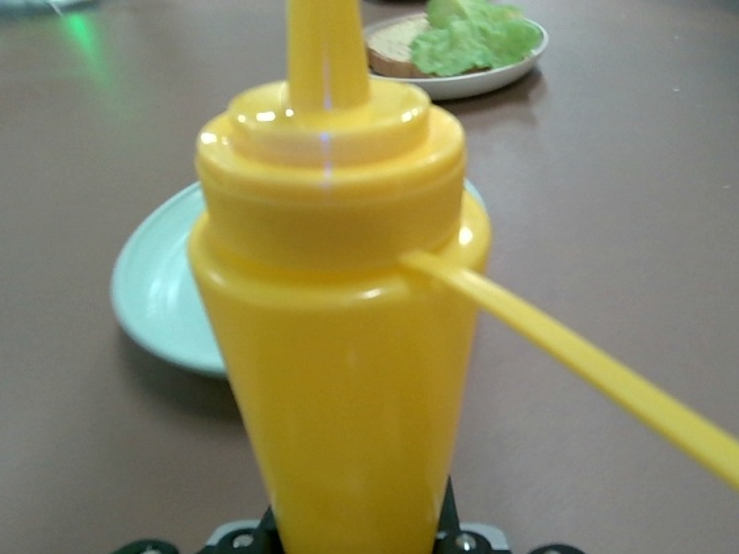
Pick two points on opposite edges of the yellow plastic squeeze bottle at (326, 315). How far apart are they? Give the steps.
Physical span ≈ 4.8 cm
Opposite edges: (209, 315), (474, 315)
Span in the image = 474 - 209 = 265 px
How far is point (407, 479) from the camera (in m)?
0.104
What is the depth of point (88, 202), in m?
0.380
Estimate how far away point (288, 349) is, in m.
0.083
